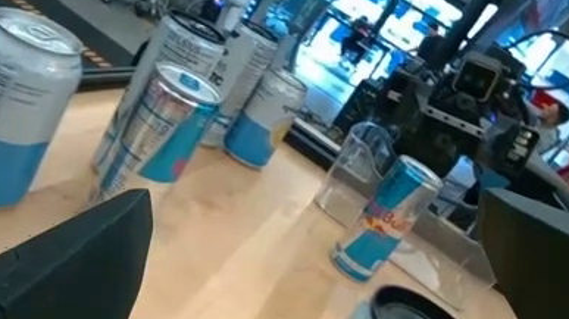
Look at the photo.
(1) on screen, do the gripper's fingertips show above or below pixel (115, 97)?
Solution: below
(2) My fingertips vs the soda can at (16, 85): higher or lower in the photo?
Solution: lower
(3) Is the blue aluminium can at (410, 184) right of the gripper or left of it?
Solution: right
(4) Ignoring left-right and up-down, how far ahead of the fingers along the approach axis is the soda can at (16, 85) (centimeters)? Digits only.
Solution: 17.5
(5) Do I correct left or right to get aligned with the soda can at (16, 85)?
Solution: left
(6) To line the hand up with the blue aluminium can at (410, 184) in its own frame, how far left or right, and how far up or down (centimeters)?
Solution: right: 13.2; down: 16.2
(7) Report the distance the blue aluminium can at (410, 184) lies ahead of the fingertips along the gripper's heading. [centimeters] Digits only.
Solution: 33.9
